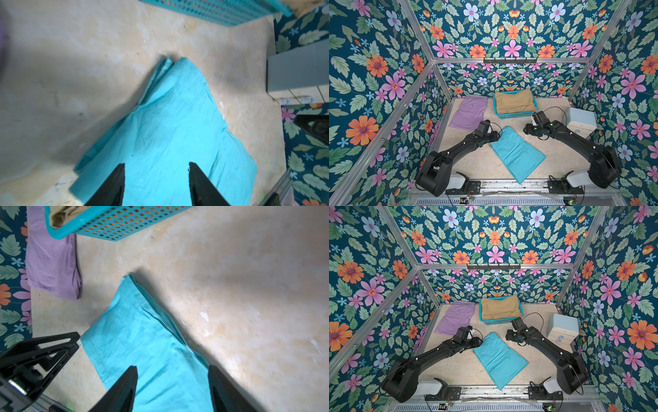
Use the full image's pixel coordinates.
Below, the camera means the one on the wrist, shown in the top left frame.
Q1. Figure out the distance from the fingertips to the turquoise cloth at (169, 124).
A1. 2.5 inches.

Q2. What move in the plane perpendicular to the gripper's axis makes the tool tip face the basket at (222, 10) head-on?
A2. Right 4.6 inches, up 5.3 inches.

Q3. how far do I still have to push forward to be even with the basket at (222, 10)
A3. 8.1 inches.

